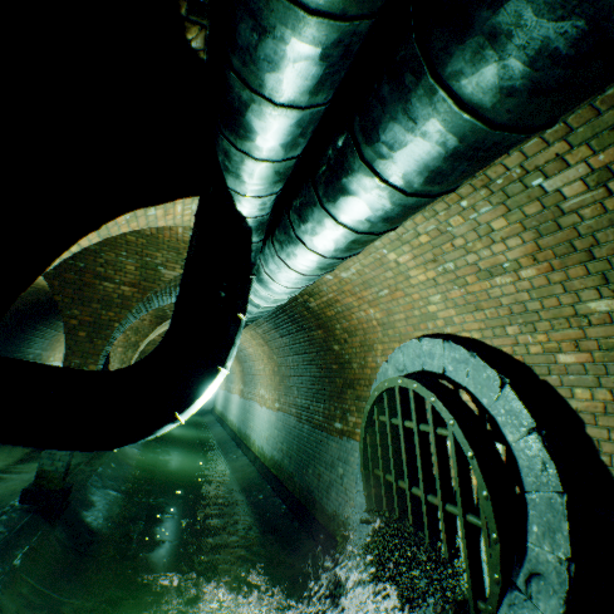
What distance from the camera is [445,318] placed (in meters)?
4.41

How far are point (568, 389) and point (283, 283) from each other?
2466 mm

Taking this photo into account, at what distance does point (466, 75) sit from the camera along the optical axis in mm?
1165

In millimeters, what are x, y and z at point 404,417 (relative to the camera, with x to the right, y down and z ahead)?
(1115, 1269, 4649)

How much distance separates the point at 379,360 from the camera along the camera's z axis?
6.12 m

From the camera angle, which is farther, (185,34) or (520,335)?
(520,335)

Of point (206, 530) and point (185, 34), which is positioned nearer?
point (185, 34)

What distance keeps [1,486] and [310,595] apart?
654 cm

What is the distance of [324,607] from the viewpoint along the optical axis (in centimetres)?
540

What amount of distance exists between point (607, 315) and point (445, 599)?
3.26 metres

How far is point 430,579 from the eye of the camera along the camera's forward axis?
419 cm

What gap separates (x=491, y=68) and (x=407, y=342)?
4.06 m

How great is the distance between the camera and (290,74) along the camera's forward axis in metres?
1.66

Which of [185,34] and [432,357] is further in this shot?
[432,357]

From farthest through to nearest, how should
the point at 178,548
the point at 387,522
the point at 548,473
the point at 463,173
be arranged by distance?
the point at 178,548 > the point at 387,522 > the point at 548,473 > the point at 463,173

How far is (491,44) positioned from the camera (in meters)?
1.06

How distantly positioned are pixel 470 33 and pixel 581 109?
1.58 metres

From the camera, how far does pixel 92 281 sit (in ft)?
22.0

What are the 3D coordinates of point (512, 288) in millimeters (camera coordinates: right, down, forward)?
(1735, -159, 3451)

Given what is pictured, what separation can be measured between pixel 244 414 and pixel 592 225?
53.7 feet

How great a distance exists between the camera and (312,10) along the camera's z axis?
1363mm

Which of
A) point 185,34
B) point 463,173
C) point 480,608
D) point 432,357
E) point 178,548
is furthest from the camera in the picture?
point 178,548

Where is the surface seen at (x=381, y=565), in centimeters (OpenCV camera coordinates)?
(89, 315, 493)
